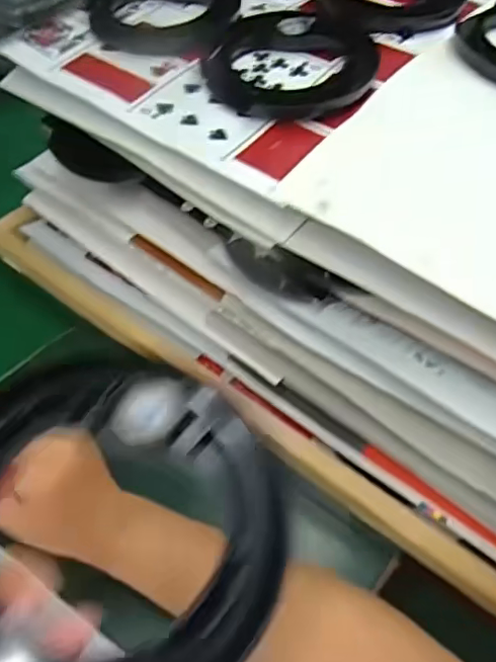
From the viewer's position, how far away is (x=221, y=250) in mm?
412

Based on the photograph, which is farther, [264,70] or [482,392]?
[264,70]

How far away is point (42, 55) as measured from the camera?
17.65 inches

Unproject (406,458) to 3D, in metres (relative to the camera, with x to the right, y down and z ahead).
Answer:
(0.108, 0.087, 0.396)

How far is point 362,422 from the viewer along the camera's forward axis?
15.95 inches

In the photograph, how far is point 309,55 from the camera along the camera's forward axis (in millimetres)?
439

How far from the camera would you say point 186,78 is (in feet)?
1.392

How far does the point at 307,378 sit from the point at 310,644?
0.166m

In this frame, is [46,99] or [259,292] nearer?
[259,292]

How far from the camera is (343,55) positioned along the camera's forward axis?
0.428 metres

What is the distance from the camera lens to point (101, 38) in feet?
1.512

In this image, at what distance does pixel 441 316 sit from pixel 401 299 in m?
0.025

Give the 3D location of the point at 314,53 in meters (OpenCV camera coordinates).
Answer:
(0.052, -0.220, 0.440)

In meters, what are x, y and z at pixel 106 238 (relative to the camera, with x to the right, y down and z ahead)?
(-0.120, -0.079, 0.472)

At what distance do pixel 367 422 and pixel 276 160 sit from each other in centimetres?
19.1

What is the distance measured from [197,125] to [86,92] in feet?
0.306

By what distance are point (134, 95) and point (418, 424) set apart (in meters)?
0.313

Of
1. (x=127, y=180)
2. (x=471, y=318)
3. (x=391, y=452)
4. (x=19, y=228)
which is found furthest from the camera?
(x=19, y=228)

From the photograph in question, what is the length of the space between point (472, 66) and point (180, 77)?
0.228m

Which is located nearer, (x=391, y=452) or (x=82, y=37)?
(x=391, y=452)

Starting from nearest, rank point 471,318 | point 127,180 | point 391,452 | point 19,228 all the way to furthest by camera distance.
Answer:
point 471,318, point 391,452, point 127,180, point 19,228

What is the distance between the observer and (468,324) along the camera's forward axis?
335mm

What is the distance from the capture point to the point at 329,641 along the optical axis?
1.036ft
